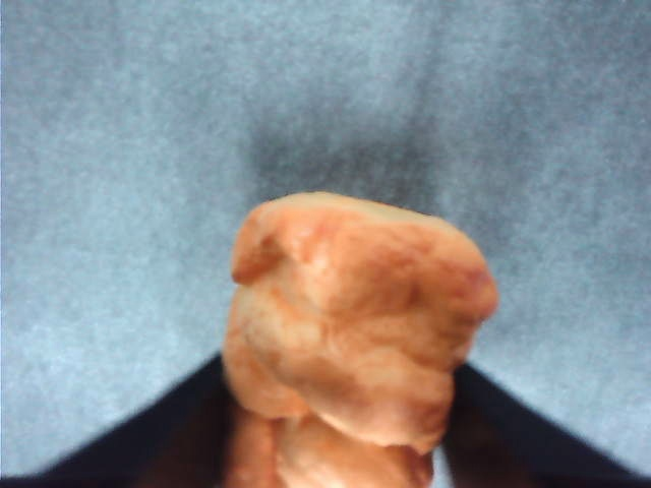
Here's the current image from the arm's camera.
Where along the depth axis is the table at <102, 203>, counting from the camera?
5.3in.
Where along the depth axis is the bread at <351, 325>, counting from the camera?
3.0in.
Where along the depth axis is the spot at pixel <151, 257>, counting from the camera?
5.4in.
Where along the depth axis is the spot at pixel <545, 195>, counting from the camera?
4.7in.
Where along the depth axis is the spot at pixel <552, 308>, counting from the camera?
5.0in.
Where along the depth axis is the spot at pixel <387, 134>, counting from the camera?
4.7in.
